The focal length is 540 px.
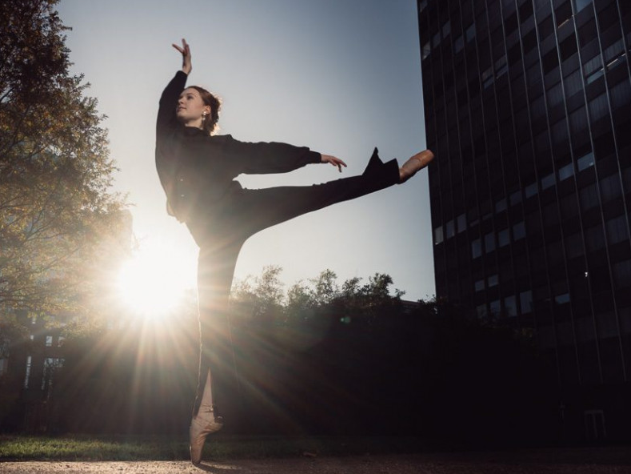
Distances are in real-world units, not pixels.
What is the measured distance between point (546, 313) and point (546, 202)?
998 cm

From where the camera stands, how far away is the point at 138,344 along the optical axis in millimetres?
20639

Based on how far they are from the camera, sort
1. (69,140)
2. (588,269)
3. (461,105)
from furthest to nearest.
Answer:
(461,105)
(588,269)
(69,140)

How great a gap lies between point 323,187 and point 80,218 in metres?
11.6

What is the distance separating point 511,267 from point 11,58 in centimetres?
5018

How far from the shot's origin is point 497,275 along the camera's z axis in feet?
185

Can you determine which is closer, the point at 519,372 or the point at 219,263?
the point at 219,263

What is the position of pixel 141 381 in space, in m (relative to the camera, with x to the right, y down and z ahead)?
(-6.75, 5.56, 20.28)

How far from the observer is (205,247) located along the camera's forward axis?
422cm

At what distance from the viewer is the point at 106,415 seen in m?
20.4

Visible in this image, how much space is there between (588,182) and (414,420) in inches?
1438

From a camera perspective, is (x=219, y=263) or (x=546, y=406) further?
(x=546, y=406)

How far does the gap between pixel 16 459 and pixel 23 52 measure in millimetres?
11303

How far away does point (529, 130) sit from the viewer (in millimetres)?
55163

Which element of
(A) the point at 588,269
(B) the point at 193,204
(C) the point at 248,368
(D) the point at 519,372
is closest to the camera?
(B) the point at 193,204

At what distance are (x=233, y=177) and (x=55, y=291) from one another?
1159 cm

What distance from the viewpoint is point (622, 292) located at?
148 feet

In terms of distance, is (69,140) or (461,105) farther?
(461,105)

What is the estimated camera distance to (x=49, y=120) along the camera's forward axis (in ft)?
43.8

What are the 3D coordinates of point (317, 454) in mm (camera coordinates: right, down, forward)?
(-8, 3093, 7848)

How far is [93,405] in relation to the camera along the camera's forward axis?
67.8ft

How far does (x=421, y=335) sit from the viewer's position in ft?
69.2

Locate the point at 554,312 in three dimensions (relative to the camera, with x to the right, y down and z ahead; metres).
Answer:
(20.52, 6.52, 50.04)
